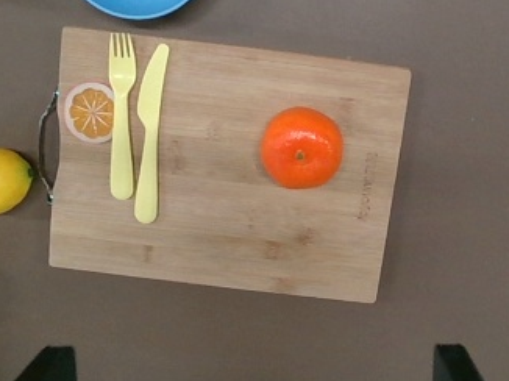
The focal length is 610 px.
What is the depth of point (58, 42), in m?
0.58
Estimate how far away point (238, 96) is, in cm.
57.5
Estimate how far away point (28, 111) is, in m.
0.59
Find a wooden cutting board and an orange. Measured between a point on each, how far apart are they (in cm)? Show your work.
Wooden cutting board: pixel (230, 230), depth ≈ 59.6 cm
Orange: pixel (302, 138), depth ≈ 52.4 cm
Offset across the image ≈ 11.5 cm
Depth offset = 59.6 − 52.4 = 7.2 cm
Straight-line distance = √(offset across the image² + depth offset²) = √(11.5² + 7.2²) = 13.6 cm
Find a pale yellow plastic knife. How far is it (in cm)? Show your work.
Pixel: (150, 97)
Opposite edges: (143, 222), (154, 51)
Span in the image = √((154 − 143)² + (222 − 51)²) = 171 px
True span ≈ 16.6 cm
Distance = focal length × true span / span in the image = 610 × 16.6 / 171 = 59.2 cm
